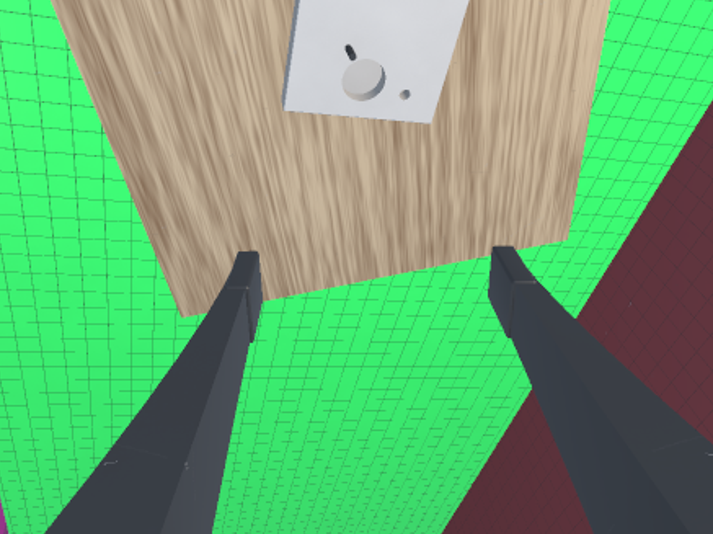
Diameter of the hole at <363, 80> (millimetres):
31
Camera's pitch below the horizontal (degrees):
46
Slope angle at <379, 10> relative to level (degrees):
0
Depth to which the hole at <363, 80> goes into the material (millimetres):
11
